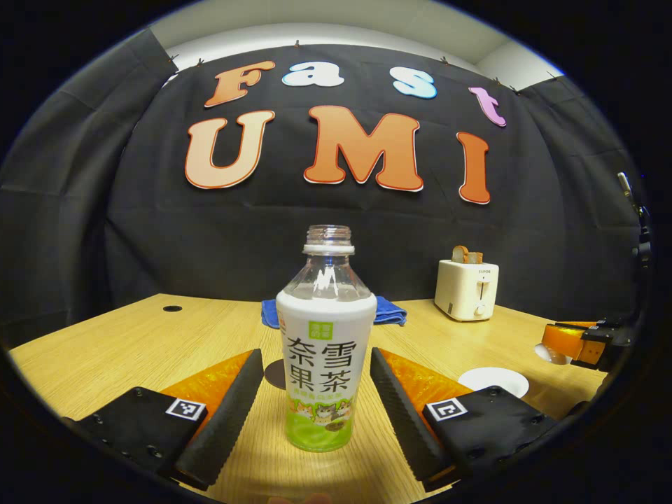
Are the camera and the spot at (418,284) separated by more than 100cm? True or false? Answer: False
Camera-to-spot at (438,234) range? Use centimeters. Number only. Answer: 76.0
Of the two, the spot at (247,226) and the spot at (393,407), which is closest to the camera? Answer: spot at (393,407)
